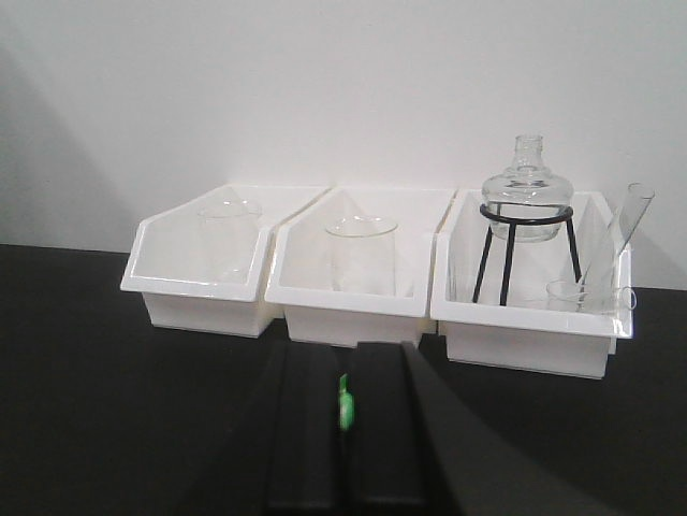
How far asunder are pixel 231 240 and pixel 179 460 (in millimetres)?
316

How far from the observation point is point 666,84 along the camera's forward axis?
0.544m

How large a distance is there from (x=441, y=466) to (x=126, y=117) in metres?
0.774

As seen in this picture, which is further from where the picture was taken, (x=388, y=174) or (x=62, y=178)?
(x=62, y=178)

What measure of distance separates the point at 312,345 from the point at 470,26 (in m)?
0.550

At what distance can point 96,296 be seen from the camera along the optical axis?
26.18 inches

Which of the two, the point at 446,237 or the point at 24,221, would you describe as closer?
the point at 446,237

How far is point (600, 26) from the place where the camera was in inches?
21.48

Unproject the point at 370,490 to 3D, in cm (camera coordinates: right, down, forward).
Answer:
(0.4, 3.5, 7.5)

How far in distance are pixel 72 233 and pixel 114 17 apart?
0.339 m

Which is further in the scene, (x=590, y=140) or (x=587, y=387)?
(x=590, y=140)

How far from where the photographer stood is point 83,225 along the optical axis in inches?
32.67

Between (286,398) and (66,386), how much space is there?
458 mm

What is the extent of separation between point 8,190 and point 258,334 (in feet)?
1.882

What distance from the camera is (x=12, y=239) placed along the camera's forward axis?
88.3 centimetres

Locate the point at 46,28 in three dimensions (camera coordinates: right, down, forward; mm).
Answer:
(-411, -294, 740)

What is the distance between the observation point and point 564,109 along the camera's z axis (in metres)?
0.580

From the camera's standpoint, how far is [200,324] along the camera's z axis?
1.813 ft

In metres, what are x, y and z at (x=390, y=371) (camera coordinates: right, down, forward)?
(0.010, 0.027, 0.108)

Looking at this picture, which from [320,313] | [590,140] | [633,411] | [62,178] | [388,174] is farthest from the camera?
[62,178]

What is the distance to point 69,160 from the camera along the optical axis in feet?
2.620

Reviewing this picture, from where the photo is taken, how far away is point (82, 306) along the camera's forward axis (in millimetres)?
635

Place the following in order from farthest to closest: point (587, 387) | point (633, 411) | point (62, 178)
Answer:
1. point (62, 178)
2. point (587, 387)
3. point (633, 411)
